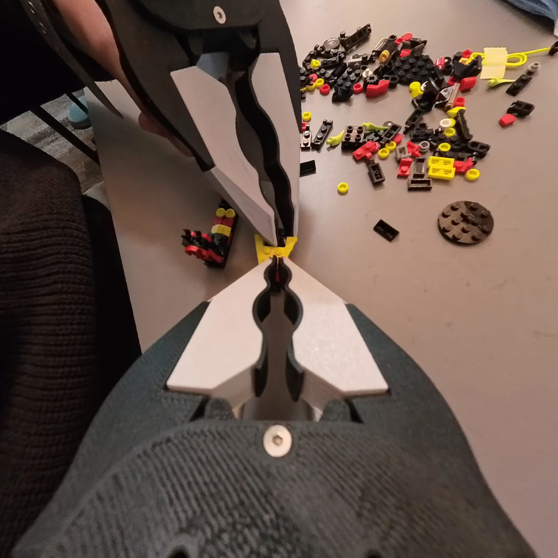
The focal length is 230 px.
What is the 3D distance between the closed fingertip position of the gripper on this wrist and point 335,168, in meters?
0.099

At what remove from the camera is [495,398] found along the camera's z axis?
13.1 centimetres

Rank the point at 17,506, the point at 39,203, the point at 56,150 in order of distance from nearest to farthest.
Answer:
the point at 17,506 < the point at 39,203 < the point at 56,150

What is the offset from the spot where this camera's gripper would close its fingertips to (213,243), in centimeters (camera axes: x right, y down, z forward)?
(-4.6, -1.1, 1.3)

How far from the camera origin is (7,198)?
0.601 feet

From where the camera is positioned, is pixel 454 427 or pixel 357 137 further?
pixel 357 137

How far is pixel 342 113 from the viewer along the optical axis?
0.682 feet

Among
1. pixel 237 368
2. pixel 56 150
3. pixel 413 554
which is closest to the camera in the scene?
pixel 413 554

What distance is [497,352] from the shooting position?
13.7 centimetres

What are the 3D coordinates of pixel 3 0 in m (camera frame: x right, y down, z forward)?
(-0.200, -0.202, 0.170)

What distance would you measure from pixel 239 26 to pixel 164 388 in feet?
0.524

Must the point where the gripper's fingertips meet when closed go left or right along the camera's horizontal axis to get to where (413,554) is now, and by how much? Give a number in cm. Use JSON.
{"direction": "right", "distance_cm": 2.1}

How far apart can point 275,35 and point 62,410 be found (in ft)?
0.803

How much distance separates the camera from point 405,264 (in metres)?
0.161

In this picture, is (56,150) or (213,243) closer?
(213,243)

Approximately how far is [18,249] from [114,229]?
0.298 ft

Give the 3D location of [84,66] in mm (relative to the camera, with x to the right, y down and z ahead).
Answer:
(-150, -164, 180)

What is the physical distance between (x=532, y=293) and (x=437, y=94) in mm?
159

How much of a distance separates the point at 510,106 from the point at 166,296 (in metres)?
0.299

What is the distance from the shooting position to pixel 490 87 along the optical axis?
187 mm

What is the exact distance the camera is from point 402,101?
0.199 meters

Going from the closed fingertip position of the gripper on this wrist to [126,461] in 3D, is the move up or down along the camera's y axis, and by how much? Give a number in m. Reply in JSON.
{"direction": "down", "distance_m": 0.051}

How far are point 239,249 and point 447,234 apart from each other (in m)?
0.149

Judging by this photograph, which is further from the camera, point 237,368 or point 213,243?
point 213,243

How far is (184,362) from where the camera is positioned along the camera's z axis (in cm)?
7.1

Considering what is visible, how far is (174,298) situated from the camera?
0.187 metres

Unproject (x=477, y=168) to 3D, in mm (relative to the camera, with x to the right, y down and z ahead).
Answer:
(145, -80, 170)
